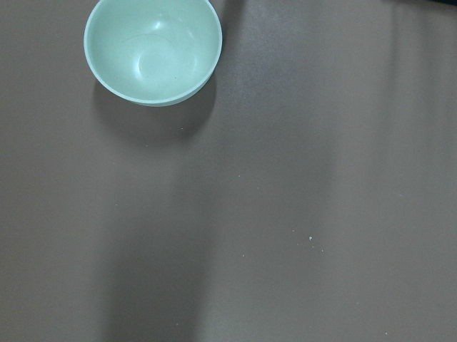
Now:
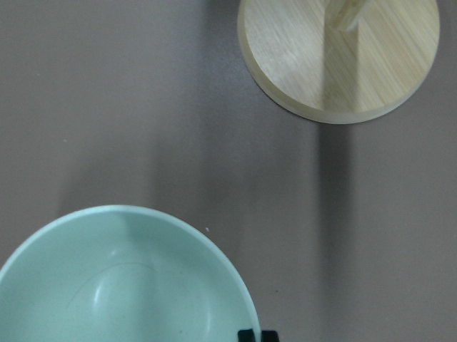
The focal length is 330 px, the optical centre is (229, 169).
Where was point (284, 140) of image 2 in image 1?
out of view
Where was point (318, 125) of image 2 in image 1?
out of view
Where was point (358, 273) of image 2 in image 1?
[240, 45]
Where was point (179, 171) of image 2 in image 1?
out of view
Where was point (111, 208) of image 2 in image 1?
out of view
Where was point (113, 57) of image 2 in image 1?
out of view
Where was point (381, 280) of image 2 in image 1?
[254, 51]
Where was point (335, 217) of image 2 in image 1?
[232, 13]
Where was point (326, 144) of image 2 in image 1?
out of view
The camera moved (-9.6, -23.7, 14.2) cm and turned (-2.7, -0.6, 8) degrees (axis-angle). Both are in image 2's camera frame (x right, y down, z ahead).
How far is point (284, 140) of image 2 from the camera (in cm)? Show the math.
Match in image 1: out of view, so can't triangulate
Estimated depth ≈ 24.6 cm
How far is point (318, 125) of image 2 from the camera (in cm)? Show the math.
Match in image 1: out of view, so can't triangulate
Estimated depth ≈ 24.8 cm
